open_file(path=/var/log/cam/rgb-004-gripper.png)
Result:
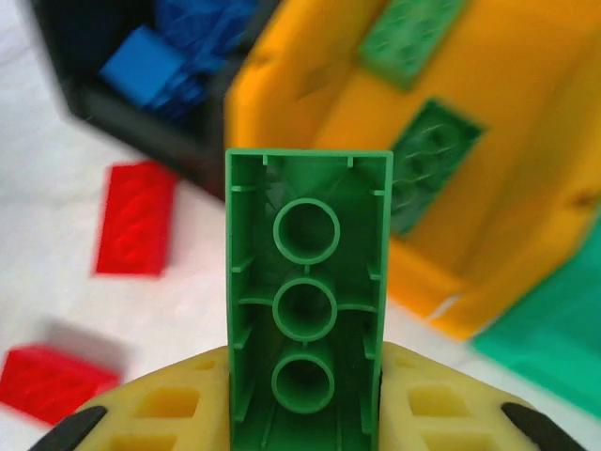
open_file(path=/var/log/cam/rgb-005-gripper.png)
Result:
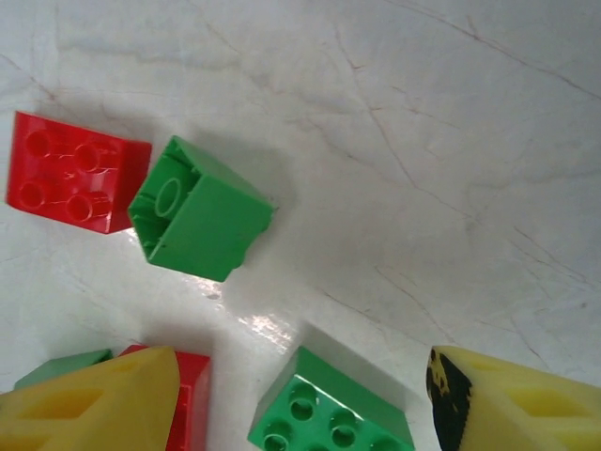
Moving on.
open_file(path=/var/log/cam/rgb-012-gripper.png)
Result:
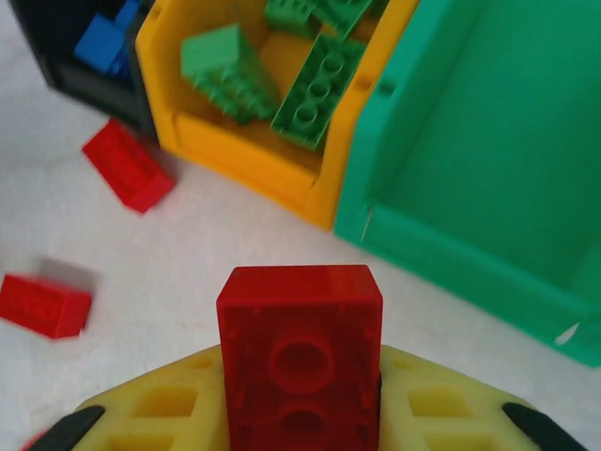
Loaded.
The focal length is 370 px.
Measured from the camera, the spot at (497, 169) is 19.1 cm away.
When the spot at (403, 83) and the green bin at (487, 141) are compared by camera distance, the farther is the green bin at (487, 141).
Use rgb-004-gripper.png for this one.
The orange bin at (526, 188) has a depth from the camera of 14.7 cm.
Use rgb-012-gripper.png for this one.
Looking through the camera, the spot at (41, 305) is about 24.9 cm away.
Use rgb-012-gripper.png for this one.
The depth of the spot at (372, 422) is 6.7 cm.
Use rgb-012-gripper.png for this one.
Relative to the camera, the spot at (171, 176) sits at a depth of 26.0 cm.
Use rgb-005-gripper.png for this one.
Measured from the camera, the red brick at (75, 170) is 11.6 cm away.
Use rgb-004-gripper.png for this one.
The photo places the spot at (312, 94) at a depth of 17.2 cm.
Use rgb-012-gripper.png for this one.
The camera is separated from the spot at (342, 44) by 20.5 cm.
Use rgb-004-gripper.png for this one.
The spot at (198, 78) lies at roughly 20.5 cm from the camera.
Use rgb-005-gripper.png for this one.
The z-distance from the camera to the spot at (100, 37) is 12.8 cm.
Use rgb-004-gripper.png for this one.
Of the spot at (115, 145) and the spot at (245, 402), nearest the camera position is the spot at (245, 402).
